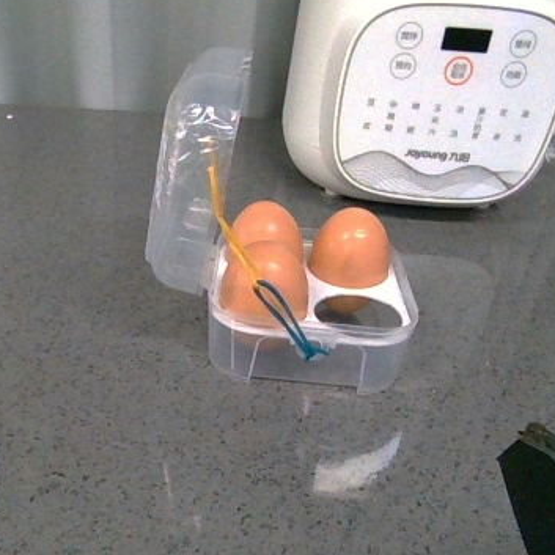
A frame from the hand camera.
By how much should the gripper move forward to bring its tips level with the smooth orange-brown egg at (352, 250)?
about 219 mm
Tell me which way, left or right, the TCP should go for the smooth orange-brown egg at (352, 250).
right
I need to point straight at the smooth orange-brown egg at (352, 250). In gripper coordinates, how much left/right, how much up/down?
right 74 mm, down 64 mm
